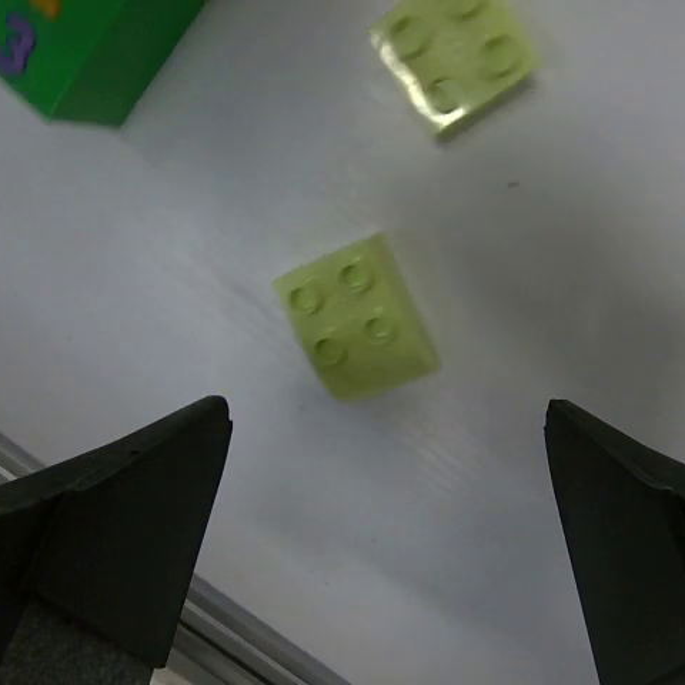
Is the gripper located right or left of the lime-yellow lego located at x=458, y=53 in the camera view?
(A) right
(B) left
B
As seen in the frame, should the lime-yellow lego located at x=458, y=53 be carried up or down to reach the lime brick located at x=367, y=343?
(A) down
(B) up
A
